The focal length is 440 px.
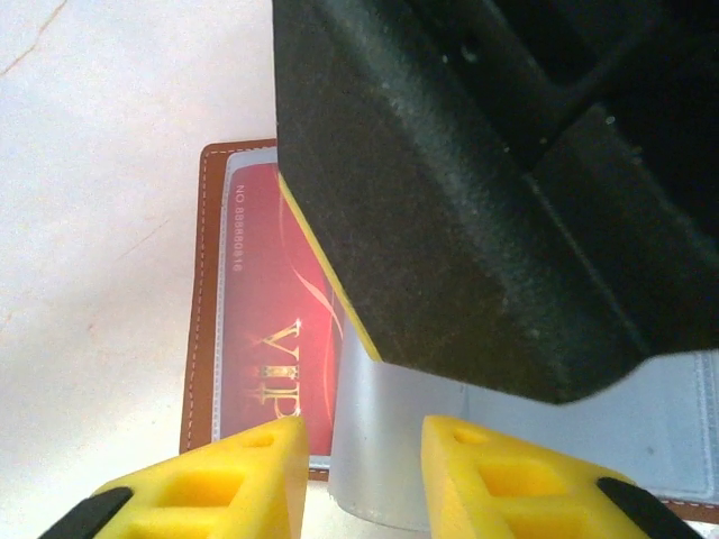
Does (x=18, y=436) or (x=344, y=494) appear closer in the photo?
(x=344, y=494)

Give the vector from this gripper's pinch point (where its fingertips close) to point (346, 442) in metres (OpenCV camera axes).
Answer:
(-0.005, 0.012, 0.024)

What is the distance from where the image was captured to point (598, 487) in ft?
0.197

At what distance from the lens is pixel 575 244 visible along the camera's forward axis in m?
0.039

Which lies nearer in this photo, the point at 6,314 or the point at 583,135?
the point at 583,135

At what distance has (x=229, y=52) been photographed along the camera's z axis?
0.533ft

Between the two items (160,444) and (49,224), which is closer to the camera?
(160,444)

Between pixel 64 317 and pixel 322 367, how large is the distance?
0.361 ft

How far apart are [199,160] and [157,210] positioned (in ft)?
0.080

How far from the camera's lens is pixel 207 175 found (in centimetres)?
15.8

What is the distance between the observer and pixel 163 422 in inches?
5.91

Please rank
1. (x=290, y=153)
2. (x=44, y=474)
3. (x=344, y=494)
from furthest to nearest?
(x=44, y=474) → (x=344, y=494) → (x=290, y=153)

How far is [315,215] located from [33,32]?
0.212 metres

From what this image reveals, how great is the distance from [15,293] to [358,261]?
0.183 m

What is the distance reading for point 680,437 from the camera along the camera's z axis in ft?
0.342

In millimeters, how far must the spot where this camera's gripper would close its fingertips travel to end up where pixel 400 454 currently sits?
23

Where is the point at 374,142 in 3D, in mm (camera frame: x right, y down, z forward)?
(2, -14, 49)

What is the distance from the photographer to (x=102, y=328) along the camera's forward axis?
0.163 metres

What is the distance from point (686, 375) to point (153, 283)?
164 mm

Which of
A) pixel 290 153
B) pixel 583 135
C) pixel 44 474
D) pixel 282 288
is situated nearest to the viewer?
pixel 583 135

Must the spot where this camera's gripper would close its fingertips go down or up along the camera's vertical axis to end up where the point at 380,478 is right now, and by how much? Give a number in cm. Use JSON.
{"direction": "down", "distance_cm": 1.8}

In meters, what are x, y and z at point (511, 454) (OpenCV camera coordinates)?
(0.024, 0.030, 0.071)

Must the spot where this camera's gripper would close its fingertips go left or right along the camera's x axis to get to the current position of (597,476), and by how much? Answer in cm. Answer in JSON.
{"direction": "right", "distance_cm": 3.3}

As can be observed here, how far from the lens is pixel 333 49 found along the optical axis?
48 millimetres

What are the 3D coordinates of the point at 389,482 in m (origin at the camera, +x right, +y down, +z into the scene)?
(0.007, 0.053, 0.110)

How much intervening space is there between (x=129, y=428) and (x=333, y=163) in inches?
5.55

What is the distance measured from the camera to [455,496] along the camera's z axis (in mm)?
62
